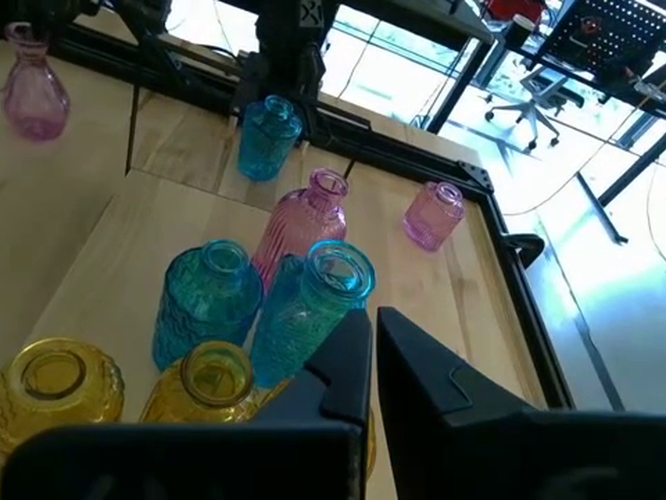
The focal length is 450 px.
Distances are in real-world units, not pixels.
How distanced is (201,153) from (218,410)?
42.7 cm

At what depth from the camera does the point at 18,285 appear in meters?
0.365

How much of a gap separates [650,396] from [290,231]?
228.4 centimetres

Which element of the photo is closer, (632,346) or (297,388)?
(297,388)

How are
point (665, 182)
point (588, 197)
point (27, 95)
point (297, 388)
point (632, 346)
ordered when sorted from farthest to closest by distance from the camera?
point (665, 182) > point (588, 197) > point (632, 346) > point (27, 95) > point (297, 388)

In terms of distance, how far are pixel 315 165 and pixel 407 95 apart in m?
2.773

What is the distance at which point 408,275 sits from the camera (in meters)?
0.565

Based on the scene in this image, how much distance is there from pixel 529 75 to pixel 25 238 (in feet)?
12.264

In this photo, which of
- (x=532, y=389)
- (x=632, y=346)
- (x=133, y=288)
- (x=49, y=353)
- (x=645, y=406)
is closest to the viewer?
(x=49, y=353)

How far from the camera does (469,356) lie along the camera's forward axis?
0.510 metres

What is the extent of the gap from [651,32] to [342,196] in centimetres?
241.4

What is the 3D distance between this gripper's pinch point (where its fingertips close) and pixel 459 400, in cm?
4.7

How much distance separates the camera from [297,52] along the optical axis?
57.8 centimetres

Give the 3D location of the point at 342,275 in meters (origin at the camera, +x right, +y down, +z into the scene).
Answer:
(0.005, 0.015, 0.272)

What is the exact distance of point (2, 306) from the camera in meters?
0.348

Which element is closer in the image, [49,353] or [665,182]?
[49,353]

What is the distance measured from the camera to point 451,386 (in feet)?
0.221

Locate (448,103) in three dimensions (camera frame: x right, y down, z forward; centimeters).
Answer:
(69.8, -88.3, 273.9)

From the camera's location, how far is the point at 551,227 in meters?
2.769

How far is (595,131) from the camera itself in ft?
11.872

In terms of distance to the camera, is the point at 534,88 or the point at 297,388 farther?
the point at 534,88

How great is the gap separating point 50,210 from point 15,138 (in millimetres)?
115

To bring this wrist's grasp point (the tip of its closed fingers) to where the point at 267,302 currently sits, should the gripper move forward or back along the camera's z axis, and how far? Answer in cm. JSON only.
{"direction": "forward", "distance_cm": 18.9}

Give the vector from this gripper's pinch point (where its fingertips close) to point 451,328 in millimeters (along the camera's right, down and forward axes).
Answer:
(129, 72, 421)

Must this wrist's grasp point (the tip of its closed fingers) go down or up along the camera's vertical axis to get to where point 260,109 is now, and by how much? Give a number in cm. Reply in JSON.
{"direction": "up", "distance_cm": 18.4}

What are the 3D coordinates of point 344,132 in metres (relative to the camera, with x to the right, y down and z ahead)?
(0.019, -0.185, 0.718)

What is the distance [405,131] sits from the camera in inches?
31.98
